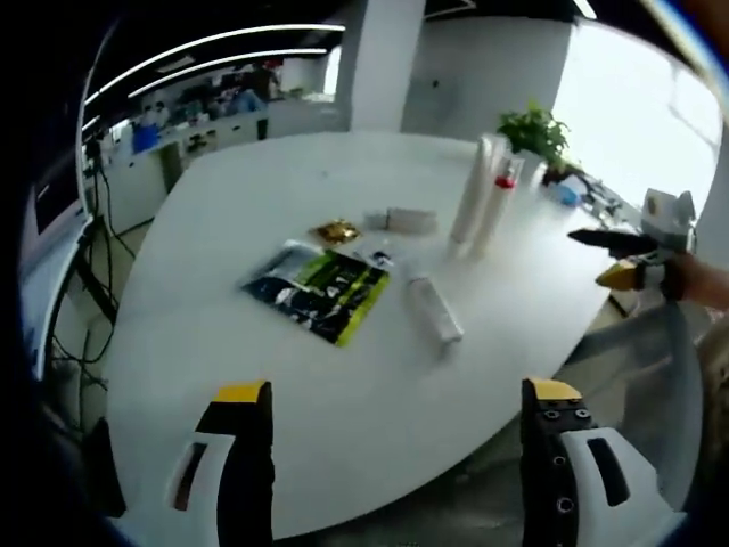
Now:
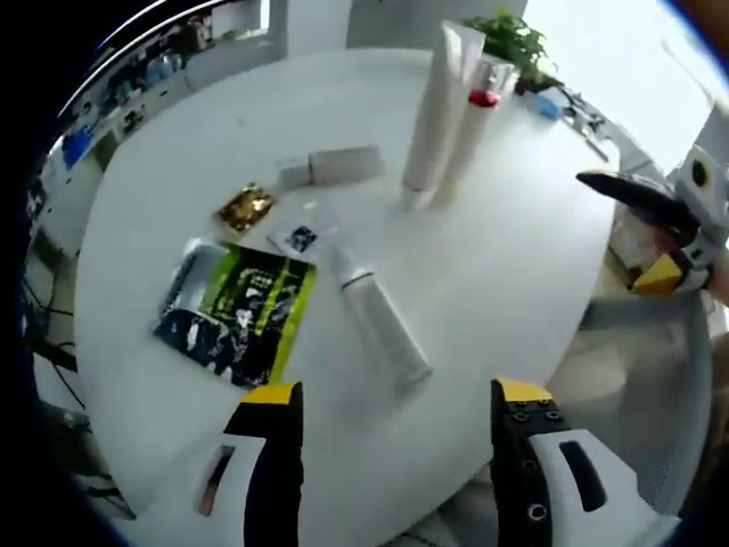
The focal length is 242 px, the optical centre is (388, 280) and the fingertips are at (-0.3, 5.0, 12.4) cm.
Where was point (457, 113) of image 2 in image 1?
[486, 192]
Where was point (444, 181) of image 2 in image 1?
[477, 240]
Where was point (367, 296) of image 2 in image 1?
[424, 290]
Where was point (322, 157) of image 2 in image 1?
[397, 213]
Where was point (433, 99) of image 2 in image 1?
[474, 182]
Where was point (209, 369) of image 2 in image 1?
[292, 318]
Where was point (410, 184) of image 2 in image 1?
[454, 237]
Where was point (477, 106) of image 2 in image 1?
[500, 187]
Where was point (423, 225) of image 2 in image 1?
[462, 266]
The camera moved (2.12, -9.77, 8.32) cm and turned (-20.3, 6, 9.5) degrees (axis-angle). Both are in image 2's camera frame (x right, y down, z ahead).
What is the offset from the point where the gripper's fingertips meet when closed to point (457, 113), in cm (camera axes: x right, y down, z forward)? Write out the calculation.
Match in image 1: (486, 192)
Lens distortion: too large to triangulate
Depth ≈ 15.2 cm
Right of the camera ≈ 5.5 cm
Down from the camera ≈ -13.2 cm
Offset = (right, down, depth) - fingertips = (5.5, -13.2, 15.2) - (-0.3, 5.0, 12.4) = (5.8, -18.2, 2.8) cm
Would closing now pinch that exact spot? no
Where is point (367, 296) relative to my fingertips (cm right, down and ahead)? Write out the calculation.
Match in image 1: (424, 290)
Lens distortion: small
With the camera's turn undone = (424, 290) rotated by (20.3, -6, -9.5) degrees = (393, 198)
Disparity in y = 198 - 296 = -98 px
Pixels from centre = 198 - 280 = -82 px
Depth = (focal length × move down - pixels from centre × move ahead) / disparity = (242 × (-9.77) - (-82) × 8.32) / (-98) = (-2364.34 - (-682.24)) / (-98) = -1682.1 / (-98) = 17.2 cm
Right of the camera = (x - centre x) × depth / focal length = (367 - 388) × 17.2 / 242 = -1.5 cm
Down from the camera = (y - centre y) × depth / focal length = (296 - 280) × 17.2 / 242 = 1.1 cm
Offset = (right, down, depth) - fingertips = (-1.5, 1.1, 17.2) - (-0.3, 5.0, 12.4) = (-1.2, -3.9, 4.8) cm
Would closing now pinch that exact spot? no
